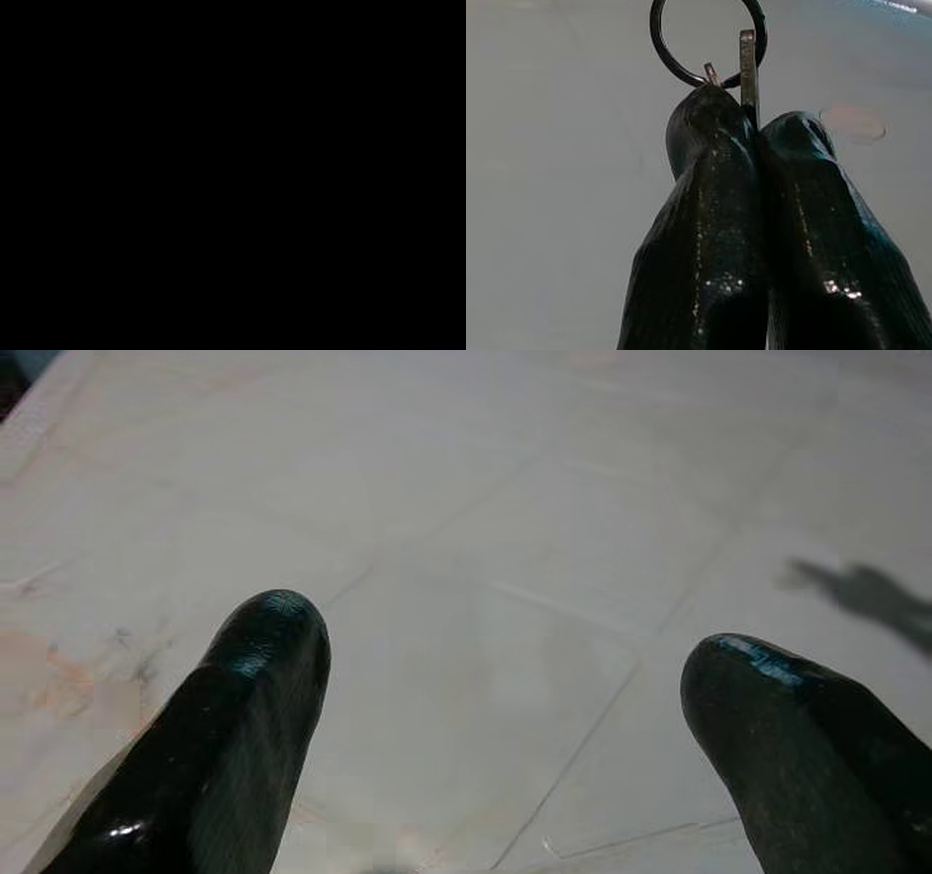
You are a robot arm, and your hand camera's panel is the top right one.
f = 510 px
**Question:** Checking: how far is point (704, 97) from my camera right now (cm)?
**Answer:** Looks like 10.2 cm.

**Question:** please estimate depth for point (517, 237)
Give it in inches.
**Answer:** I'd estimate 8.6 in.

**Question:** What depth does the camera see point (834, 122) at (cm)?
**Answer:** Depth: 34.9 cm.

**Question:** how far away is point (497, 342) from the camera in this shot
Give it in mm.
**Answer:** About 181 mm from the camera.

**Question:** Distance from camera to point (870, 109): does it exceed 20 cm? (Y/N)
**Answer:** Y

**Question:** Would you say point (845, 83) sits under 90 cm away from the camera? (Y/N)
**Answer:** Y

